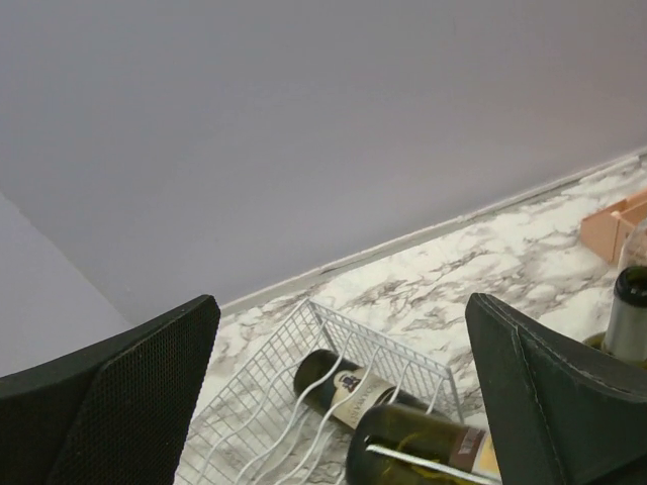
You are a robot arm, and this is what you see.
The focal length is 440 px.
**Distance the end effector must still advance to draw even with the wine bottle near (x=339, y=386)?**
123 mm

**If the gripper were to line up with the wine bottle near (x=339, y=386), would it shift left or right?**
Left

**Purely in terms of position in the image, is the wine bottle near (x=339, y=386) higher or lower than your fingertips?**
Lower

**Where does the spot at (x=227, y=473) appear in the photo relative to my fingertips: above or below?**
Below

